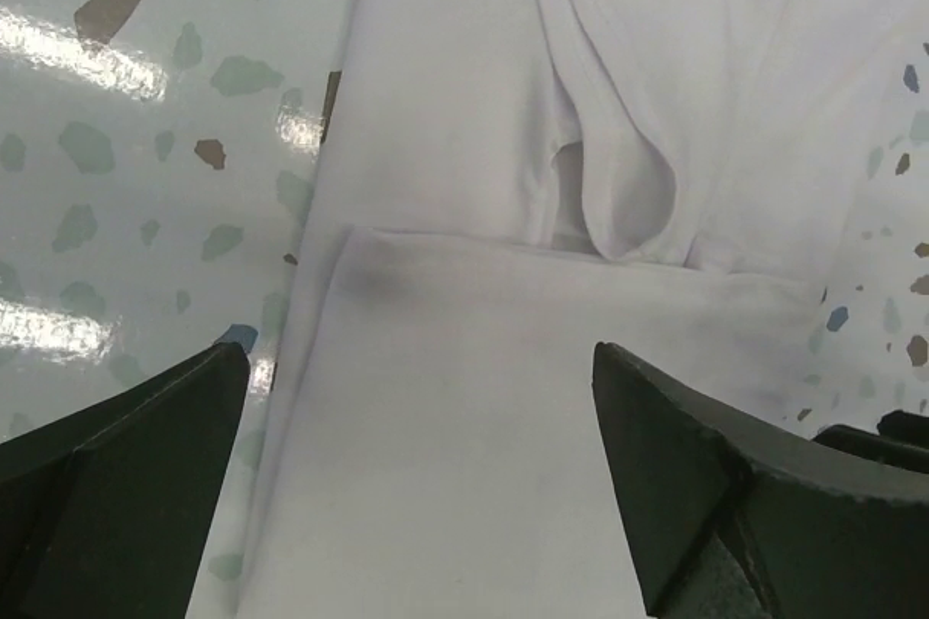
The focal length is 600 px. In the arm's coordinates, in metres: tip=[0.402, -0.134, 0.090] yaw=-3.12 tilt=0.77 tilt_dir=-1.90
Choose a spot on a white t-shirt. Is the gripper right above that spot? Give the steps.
White t-shirt: at (456, 466)
Where the gripper would land: (359, 297)
Gap right in the picture: about 0.039 m
Gap up in the picture: about -0.074 m
Picture right, in the arm's axes = (cos(yaw), sin(yaw)) = (cos(-3.12), sin(-3.12)) = (-1.000, -0.022)
Picture up, in the arm's axes = (-sin(yaw), cos(yaw)) = (0.022, -1.000)
Move = gap right * picture right + gap up * picture up = 0.039 * (-1.000, -0.022) + (-0.074) * (0.022, -1.000) = (-0.041, 0.073) m
New position = tip + move = (0.402, -0.134) + (-0.041, 0.073) = (0.361, -0.061) m
Length of the move = sqrt((-0.041)^2 + 0.073^2) = 0.084 m
Lined up (within 0.02 m)? 0.084 >= 0.02, so no
